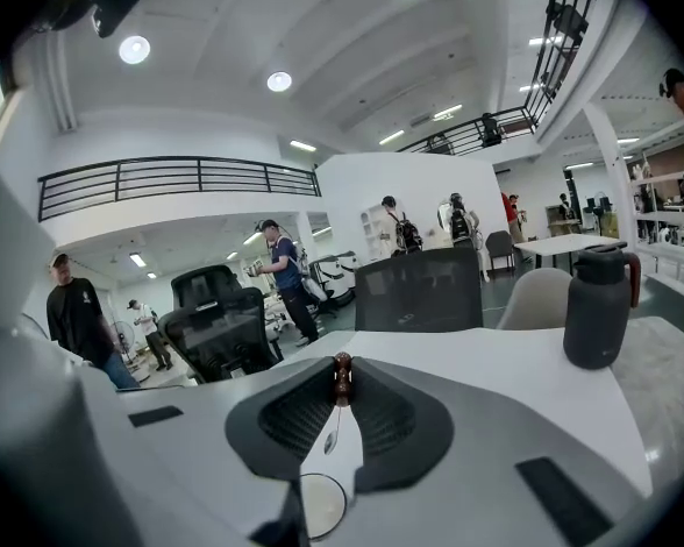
(1) What is the true 3D distance from the spot at <241, 125> to the spot at <475, 274>? A rough figure will do.
Solution: 5.4 meters
(2) In this picture, how far from the camera is the spot at <475, 274>? A rough figure will do.
Solution: 0.4 meters
(3) Please compare the spot at <446, 281> and the spot at <364, 176> and say which is nearer to the camera.
Solution: the spot at <446, 281>
